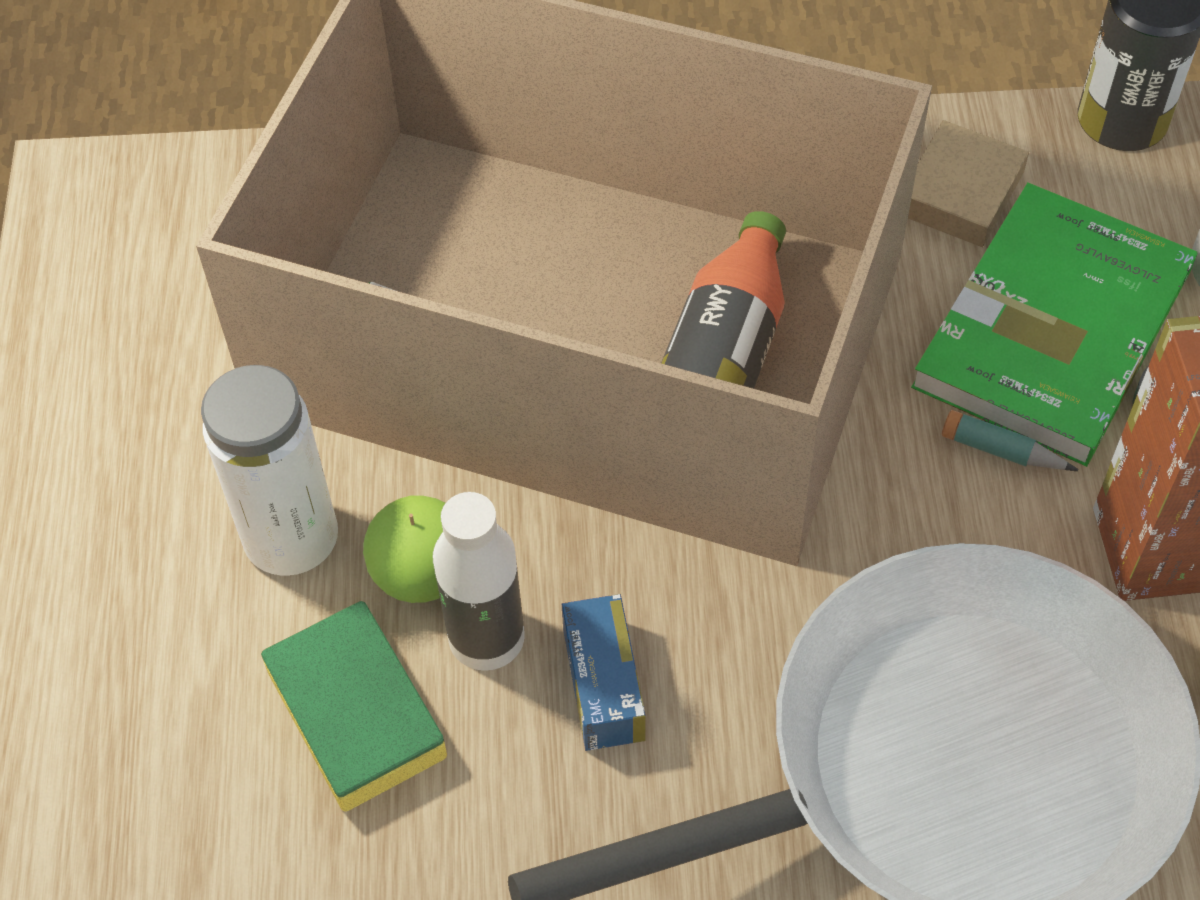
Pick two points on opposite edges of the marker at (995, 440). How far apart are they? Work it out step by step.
Physical size ≈ 8.9 cm
Opposite edges: (945, 422), (1077, 470)
Size in pixels = √((1077 − 945)² + (470 − 422)²) = 140 px
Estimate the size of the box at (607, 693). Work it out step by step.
Physical size ≈ 8.8 cm
Opposite edges: (590, 599), (617, 745)
Size in pixels = √((617 − 590)² + (745 − 599)²) = 148 px
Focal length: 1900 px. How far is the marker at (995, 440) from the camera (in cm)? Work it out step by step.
Distance from the camera = focal length × physical size / size in pixels = 1900 × 8.9 / 140 = 120.8 cm
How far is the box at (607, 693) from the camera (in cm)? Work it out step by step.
Distance from the camera = focal length × physical size / size in pixels = 1900 × 8.8 / 148 = 113.0 cm
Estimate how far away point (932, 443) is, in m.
1.240
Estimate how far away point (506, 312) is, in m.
1.300
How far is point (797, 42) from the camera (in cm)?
256.0
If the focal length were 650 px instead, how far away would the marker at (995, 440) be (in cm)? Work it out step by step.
Distance from the camera = focal length × physical size / size in pixels = 650 × 8.9 / 140 = 41.3 cm
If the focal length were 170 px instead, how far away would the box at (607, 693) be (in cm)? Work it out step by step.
Distance from the camera = focal length × physical size / size in pixels = 170 × 8.8 / 148 = 10.1 cm
